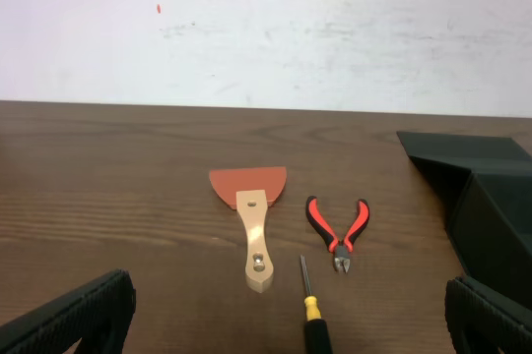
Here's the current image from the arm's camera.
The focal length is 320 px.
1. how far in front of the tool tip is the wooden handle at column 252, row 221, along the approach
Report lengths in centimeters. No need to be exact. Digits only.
21
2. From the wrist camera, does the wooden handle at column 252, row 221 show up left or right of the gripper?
left
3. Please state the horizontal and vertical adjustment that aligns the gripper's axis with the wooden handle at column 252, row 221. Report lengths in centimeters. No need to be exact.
left 4, down 12
